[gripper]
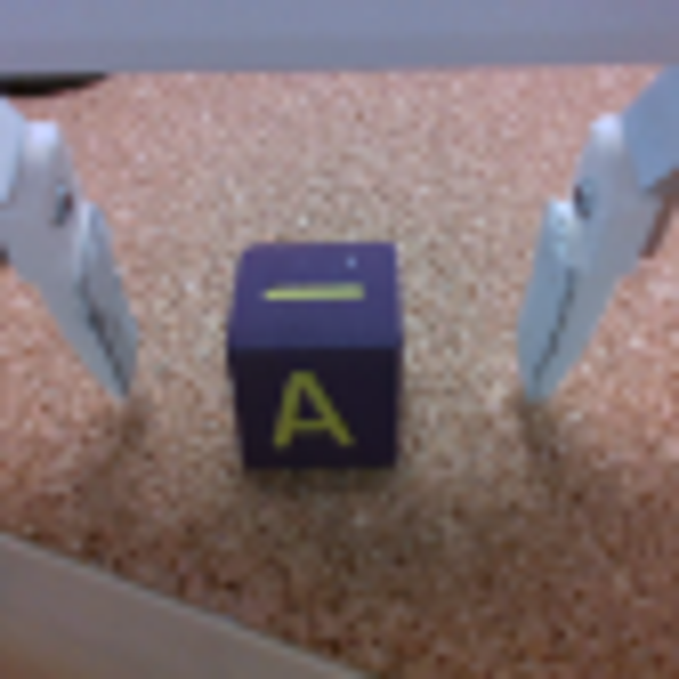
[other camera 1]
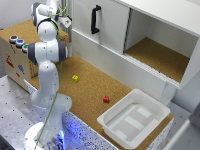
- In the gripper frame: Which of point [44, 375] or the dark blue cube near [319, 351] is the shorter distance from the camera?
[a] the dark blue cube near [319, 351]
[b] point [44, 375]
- a
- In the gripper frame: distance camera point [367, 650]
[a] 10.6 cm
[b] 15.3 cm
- b
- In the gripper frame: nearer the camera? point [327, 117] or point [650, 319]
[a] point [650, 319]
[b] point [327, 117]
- a
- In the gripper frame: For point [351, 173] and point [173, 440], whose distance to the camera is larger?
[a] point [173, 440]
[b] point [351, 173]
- b
